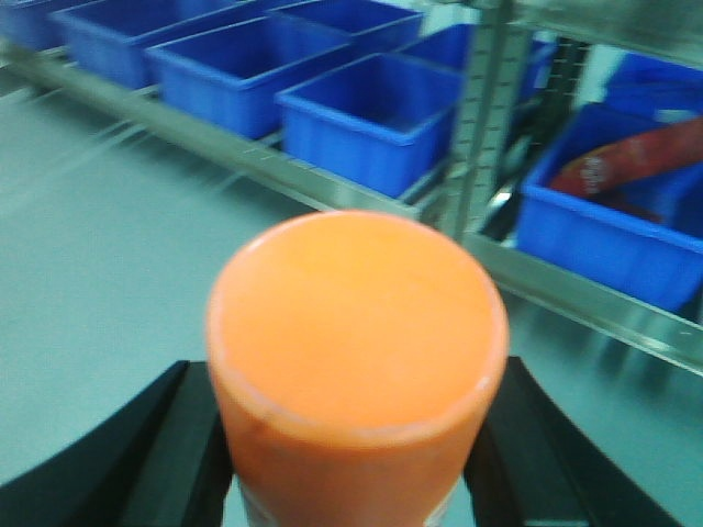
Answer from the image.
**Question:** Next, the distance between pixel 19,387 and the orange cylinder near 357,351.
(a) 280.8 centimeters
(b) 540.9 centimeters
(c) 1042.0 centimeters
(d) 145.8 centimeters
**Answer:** d

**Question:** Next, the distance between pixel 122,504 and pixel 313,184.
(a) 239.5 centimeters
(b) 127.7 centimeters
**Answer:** b

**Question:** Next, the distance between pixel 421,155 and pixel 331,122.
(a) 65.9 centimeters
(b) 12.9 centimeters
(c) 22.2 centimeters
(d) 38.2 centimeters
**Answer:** c

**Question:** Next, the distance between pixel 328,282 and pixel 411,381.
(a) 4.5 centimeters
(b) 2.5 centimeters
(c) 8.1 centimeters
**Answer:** b

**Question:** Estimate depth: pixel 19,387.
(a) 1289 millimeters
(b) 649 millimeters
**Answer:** a

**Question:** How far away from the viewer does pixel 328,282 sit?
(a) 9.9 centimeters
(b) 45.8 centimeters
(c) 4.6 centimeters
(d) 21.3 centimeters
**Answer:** a

